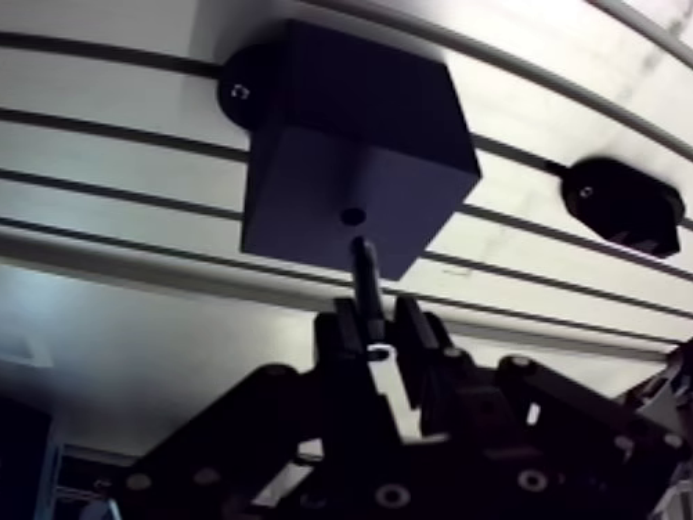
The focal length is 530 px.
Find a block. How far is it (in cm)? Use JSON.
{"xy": [354, 130], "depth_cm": 17.5}
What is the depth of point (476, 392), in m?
0.111
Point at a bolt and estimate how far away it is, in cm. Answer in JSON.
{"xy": [365, 273], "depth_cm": 18.7}
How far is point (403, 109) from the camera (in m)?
0.190
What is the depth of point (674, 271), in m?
0.347
